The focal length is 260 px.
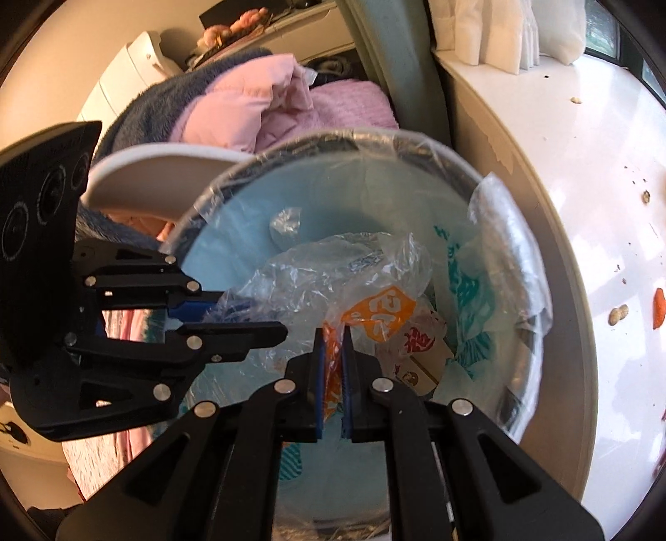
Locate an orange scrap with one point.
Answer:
(659,308)

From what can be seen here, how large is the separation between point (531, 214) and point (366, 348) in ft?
0.962

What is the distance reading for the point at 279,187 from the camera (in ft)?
0.629

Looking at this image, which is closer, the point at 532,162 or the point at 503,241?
the point at 503,241

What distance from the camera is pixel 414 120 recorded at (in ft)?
1.516

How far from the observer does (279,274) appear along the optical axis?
0.133 meters

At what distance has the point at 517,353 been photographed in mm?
74

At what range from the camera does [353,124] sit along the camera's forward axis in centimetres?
36.7

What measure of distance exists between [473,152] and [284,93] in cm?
44.3

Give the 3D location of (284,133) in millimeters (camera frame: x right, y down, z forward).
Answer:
(-75, -233, 367)

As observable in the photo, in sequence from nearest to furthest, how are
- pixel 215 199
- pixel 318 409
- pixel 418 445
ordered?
pixel 418 445, pixel 318 409, pixel 215 199

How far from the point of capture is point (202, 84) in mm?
247

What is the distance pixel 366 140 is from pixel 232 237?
139mm

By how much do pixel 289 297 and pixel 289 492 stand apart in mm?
117

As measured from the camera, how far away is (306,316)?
12.7 cm

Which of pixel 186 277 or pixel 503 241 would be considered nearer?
pixel 503 241

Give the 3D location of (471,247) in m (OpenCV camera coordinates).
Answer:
(0.070, -0.014, 0.112)

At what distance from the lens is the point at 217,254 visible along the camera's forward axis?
20.9cm
